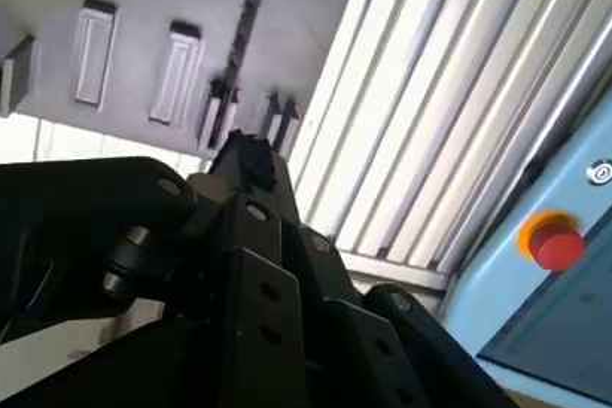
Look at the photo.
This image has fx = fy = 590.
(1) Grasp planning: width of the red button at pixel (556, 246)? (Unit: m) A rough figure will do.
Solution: around 0.03 meters
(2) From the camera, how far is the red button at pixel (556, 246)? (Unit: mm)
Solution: around 351 millimeters
